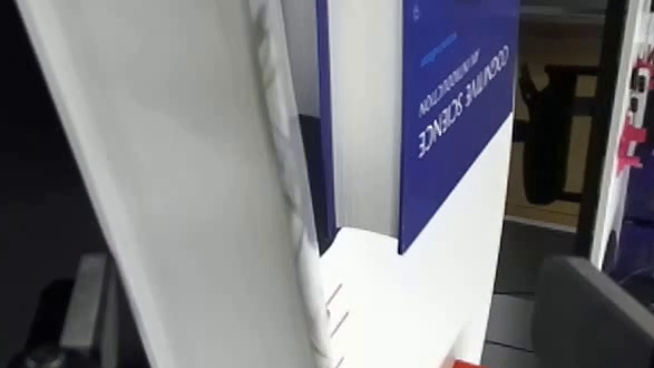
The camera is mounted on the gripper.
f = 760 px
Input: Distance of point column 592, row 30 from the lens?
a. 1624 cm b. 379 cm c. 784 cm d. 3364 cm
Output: b
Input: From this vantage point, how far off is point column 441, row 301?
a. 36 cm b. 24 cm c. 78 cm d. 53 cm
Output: c
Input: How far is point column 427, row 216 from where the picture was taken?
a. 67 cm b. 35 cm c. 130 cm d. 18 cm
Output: b
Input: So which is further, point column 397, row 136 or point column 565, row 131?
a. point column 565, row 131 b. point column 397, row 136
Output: a
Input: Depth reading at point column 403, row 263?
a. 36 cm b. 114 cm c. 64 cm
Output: c
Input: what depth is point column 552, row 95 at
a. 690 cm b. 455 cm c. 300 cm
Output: c
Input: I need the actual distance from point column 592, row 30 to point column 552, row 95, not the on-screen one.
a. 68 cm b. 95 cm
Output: b
